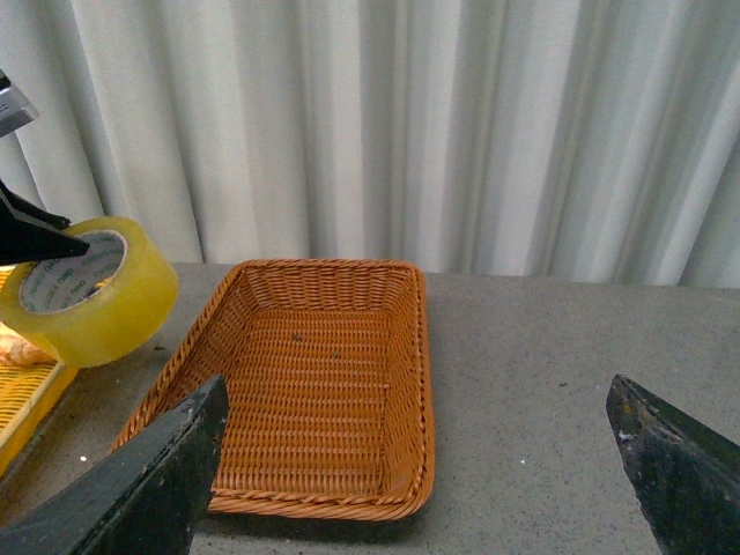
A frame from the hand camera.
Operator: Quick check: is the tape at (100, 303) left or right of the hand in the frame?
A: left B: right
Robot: A: left
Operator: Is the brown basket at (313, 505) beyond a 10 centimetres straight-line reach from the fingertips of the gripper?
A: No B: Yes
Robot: B: Yes
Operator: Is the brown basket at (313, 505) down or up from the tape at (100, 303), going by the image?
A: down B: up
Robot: A: down
